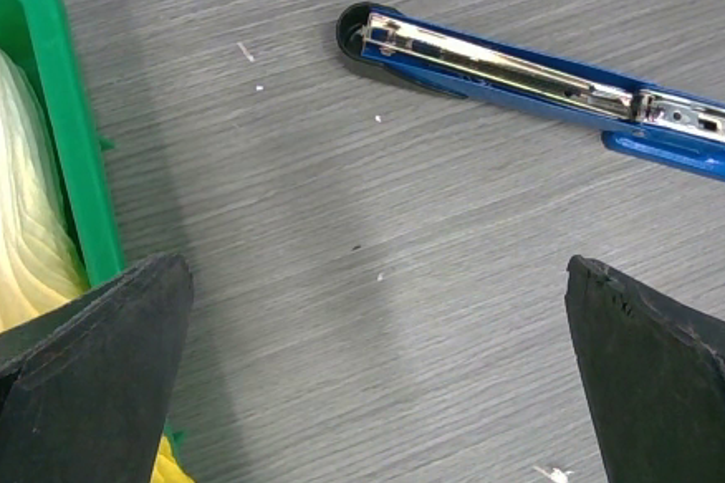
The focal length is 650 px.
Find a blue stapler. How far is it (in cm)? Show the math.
Pixel: (648, 121)
Opposite edges: (612, 148), (632, 78)
Span in pixels = sqrt((632 - 612)**2 + (148 - 78)**2) = 73 px
True span ~ 3.5 cm
Distance from the camera = focal length * true span / span in pixels = 650 * 3.5 / 73 = 31.2 cm
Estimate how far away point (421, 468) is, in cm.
29.0
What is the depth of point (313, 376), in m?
0.287
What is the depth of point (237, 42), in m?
0.294
